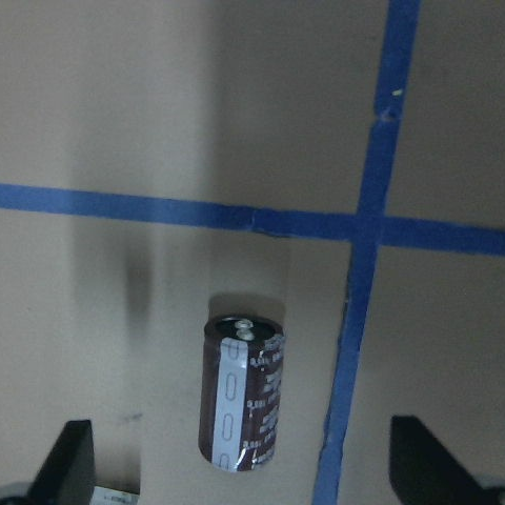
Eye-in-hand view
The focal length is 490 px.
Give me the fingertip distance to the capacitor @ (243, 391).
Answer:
1.3 cm
